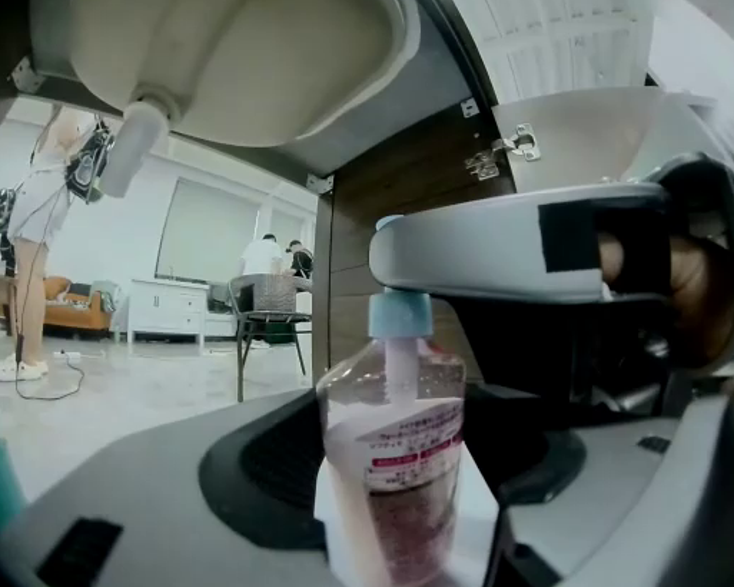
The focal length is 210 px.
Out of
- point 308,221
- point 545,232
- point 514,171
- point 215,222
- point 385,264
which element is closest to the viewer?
point 545,232

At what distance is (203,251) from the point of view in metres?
3.091

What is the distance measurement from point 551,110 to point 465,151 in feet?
0.470

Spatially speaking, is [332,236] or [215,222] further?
[215,222]

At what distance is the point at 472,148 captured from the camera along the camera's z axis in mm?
272

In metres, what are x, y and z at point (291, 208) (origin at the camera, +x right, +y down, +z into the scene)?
(-1.610, -1.764, 4.258)

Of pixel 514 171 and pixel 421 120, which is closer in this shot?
pixel 514 171

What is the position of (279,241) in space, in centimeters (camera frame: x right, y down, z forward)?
(-174.3, -102.2, 411.5)

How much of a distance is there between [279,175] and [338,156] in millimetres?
145

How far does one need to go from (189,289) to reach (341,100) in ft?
10.387

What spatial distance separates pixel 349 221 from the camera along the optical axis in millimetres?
449

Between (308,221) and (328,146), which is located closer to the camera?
(328,146)

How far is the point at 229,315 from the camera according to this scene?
3.277 meters

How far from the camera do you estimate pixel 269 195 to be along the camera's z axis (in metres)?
3.849

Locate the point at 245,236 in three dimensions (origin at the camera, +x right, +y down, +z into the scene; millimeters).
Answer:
(-2224, -1004, 3637)

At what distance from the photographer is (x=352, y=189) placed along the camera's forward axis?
1.493ft

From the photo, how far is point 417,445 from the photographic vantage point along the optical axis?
7.5 centimetres

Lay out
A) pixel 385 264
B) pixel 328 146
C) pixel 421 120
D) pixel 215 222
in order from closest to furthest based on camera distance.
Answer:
1. pixel 385 264
2. pixel 421 120
3. pixel 328 146
4. pixel 215 222

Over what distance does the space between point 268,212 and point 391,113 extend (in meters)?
4.231

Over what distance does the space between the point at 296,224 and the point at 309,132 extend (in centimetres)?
445.1

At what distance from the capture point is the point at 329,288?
470 millimetres

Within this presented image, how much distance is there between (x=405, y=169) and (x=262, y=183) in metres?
4.146

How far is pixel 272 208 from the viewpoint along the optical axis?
12.992 feet
